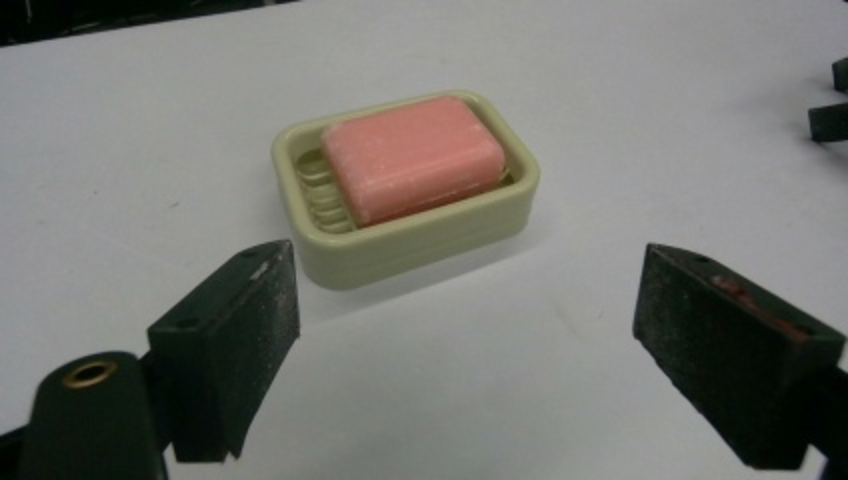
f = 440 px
<question>Tell me the distance from the viewpoint to the soap dish seen at (351, 255).</question>
<answer>18.7 centimeters</answer>
<question>I need the length of the pink soap bar seen at (413, 155).</question>
<answer>7.6 centimeters</answer>
